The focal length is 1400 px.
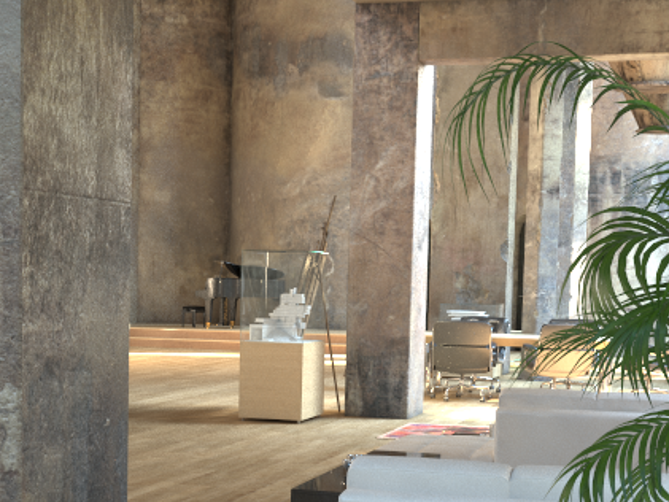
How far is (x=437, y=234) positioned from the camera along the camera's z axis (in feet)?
66.1

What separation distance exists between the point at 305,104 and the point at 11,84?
21862mm

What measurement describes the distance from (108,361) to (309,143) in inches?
829

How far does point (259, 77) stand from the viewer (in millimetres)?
28161

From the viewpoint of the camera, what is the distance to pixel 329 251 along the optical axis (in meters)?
27.2

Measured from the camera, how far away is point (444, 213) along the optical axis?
66.0 feet

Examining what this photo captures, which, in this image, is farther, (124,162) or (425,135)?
(425,135)

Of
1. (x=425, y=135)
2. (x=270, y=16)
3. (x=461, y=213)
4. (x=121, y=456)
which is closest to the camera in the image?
(x=121, y=456)

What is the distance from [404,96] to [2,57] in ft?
25.4

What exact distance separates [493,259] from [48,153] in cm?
1441

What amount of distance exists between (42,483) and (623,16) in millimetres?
8370

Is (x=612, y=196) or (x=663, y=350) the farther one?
(x=612, y=196)

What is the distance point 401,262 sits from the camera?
13141 mm

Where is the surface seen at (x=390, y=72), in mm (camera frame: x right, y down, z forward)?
(507, -1635, 13226)

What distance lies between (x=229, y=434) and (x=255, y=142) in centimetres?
1720

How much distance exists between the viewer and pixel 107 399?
6505mm

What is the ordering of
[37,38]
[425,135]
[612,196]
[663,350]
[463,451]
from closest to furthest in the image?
[663,350] < [37,38] < [463,451] < [425,135] < [612,196]

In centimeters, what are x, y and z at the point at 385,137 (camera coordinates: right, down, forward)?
(47, -104, 1322)

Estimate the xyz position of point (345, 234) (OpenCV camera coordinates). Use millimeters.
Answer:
(207, -300, 27217)

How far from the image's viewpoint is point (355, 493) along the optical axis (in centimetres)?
435

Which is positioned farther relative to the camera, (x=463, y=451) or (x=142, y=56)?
(x=142, y=56)

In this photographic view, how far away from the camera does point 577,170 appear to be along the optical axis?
2344 centimetres

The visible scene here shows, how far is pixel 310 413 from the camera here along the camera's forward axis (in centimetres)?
1269
